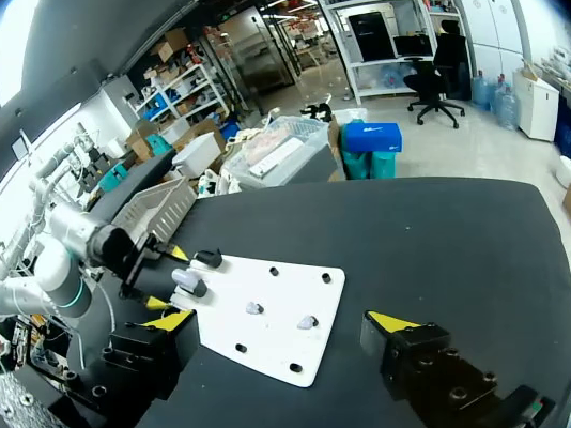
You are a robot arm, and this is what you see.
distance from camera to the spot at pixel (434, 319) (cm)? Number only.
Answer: 19.5
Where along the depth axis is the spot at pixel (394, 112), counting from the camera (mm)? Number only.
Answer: 2187
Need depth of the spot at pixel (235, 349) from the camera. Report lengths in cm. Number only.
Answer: 25.6
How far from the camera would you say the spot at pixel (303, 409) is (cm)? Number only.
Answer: 17.8
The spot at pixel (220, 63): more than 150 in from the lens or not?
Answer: no
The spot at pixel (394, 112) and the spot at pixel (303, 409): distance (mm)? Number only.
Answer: 2728
